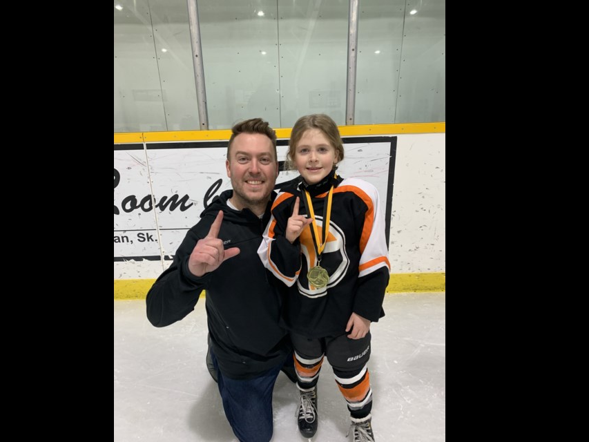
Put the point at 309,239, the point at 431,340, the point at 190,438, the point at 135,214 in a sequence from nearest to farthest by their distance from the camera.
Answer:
the point at 309,239 → the point at 190,438 → the point at 431,340 → the point at 135,214

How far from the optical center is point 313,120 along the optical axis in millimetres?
871

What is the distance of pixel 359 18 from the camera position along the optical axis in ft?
6.56

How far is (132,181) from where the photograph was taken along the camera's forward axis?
1.89 m

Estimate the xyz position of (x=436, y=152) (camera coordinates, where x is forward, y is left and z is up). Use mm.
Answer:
(1955, -1012, 488)

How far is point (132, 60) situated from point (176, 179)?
41.5 inches

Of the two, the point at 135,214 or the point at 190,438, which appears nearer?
the point at 190,438

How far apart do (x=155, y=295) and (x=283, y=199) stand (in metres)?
0.58

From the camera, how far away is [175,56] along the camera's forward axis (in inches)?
78.1

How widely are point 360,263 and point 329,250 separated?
0.37 feet

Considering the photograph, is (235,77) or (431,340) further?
(235,77)

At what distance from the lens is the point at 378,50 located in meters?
2.09

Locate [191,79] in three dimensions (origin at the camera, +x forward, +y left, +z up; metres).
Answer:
(2.02, 0.80, 1.11)

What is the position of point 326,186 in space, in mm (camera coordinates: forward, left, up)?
(886, -107, 114)

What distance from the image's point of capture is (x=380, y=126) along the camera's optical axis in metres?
1.90

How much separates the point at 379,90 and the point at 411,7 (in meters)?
0.66

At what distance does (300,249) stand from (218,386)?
86 cm

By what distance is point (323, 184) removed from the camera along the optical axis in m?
0.88

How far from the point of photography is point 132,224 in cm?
195

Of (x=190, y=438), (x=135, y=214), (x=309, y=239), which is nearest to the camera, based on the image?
(x=309, y=239)

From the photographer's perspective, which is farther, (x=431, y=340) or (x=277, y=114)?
(x=277, y=114)

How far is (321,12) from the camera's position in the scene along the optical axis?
2.02 m

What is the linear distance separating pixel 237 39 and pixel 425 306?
2.45 m
